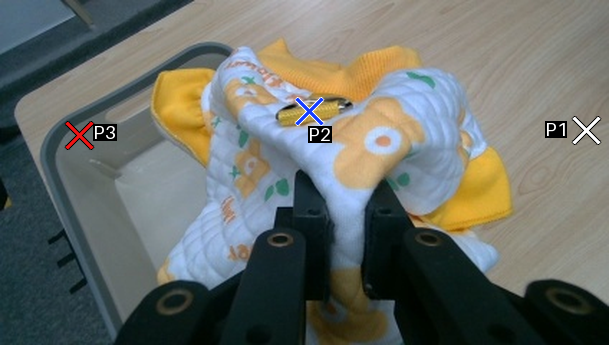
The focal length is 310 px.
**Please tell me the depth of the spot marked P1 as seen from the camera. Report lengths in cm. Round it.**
about 34 cm

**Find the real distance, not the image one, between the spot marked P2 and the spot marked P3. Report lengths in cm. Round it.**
about 28 cm

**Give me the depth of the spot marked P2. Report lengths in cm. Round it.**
about 11 cm

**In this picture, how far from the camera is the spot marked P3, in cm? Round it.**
about 29 cm

